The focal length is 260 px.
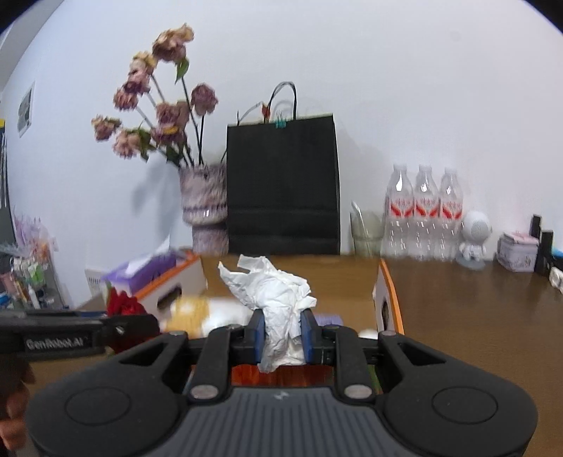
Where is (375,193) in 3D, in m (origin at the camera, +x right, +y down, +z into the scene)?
(0.225, -0.145, 0.600)

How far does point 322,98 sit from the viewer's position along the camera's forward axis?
1.821ft

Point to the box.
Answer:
(387, 299)

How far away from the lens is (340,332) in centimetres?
9.3

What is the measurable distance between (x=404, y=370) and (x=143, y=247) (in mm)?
997

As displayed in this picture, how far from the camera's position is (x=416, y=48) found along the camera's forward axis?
1.418 ft

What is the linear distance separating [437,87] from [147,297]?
0.743 meters

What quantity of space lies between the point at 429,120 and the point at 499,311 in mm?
451

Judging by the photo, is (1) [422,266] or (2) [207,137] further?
(2) [207,137]

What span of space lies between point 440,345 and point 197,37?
95.9 centimetres

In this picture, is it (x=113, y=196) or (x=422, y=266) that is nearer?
(x=422, y=266)

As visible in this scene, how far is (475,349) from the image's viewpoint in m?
0.263

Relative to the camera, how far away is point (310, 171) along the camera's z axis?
1.701 feet

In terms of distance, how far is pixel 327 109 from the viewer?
56.2cm

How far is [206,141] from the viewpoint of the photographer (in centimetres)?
67.8

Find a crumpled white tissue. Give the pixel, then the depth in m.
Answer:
(278, 292), 0.138 m

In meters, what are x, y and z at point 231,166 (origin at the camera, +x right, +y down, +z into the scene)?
(-0.120, -0.196, 0.565)

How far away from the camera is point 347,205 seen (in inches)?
24.81

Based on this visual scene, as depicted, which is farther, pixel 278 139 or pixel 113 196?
pixel 113 196
